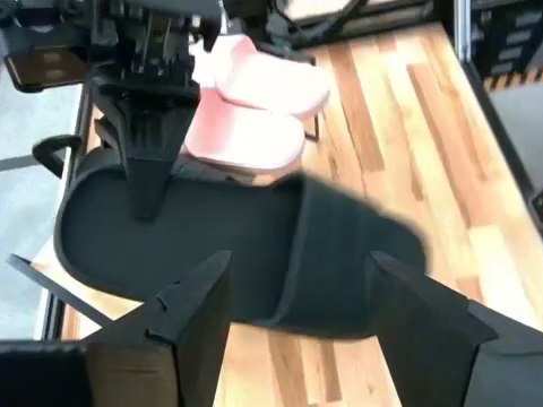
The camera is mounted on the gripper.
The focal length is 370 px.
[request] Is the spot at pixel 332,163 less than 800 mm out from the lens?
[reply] yes
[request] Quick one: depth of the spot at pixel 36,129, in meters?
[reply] 2.058
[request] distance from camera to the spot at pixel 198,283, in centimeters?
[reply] 8.1
